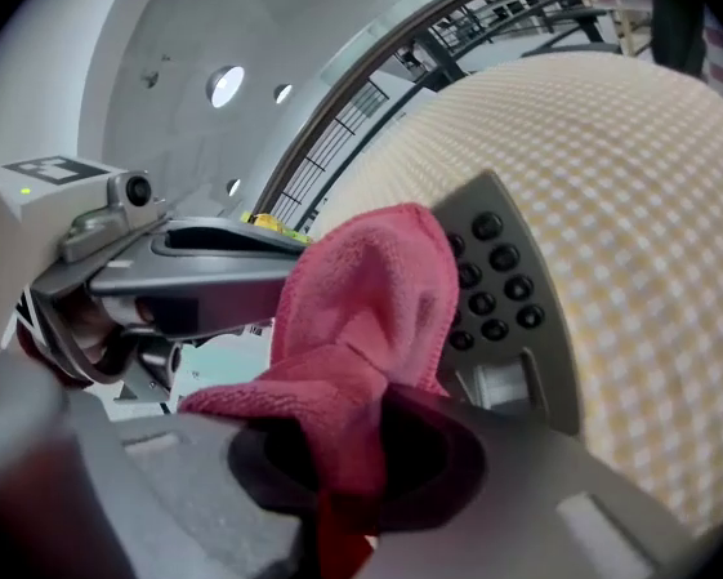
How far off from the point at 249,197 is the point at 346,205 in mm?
7891

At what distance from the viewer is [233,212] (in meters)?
6.121

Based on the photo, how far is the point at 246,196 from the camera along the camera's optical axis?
632.9 cm

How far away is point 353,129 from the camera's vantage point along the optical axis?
549.8 cm

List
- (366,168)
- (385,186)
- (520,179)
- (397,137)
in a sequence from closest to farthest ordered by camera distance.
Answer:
(520,179) < (385,186) < (397,137) < (366,168)

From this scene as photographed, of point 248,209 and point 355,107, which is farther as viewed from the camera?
point 248,209

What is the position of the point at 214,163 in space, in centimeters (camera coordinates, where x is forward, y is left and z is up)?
(402.6, 406.1, 345.8)

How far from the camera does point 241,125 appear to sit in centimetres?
386.8

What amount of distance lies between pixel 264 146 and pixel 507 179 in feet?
25.421

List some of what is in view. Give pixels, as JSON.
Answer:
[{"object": "pink cloth", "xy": [362, 306]}]

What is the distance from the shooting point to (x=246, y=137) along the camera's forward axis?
14.220ft

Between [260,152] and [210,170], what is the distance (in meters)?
2.056

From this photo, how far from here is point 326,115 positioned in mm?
639

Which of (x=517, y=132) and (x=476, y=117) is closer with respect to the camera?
(x=517, y=132)

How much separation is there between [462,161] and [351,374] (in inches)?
12.43

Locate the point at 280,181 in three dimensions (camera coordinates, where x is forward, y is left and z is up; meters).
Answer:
(0.834, 0.397, 0.526)

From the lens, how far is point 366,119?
5275mm

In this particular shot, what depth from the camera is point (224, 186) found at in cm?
496.2
